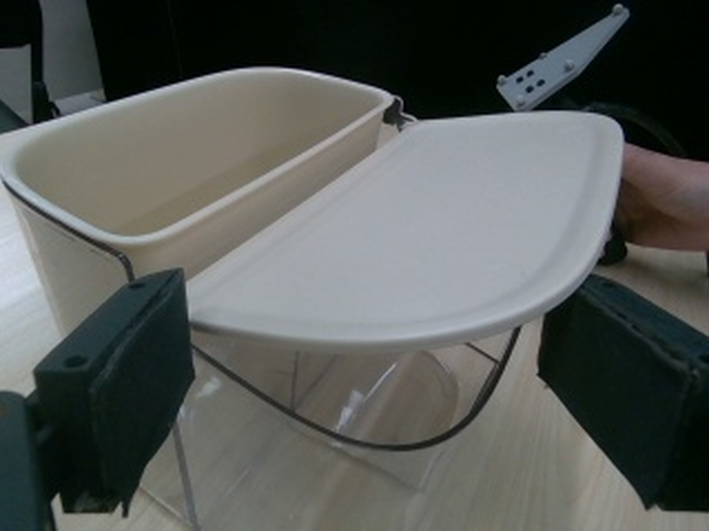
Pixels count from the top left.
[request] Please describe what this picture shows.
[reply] A cream-coloured bin with a flat, rounded panel beside it stands in a wire frame on a pale wood-grain surface, with dark gripper jaws in the foreground and part of a person's hand at the right.
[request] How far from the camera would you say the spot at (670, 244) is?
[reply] 0.351 m.
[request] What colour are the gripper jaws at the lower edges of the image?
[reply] The gripper jaws are a dark, blackish green.
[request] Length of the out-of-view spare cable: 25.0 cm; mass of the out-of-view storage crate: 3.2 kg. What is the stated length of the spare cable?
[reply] The stated length of the spare cable is 25.0 cm.
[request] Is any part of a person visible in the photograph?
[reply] Yes, part of a person's hand is visible.
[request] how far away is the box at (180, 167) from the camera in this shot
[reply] 0.201 m.
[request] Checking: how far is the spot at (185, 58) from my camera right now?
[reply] 1.235 m.
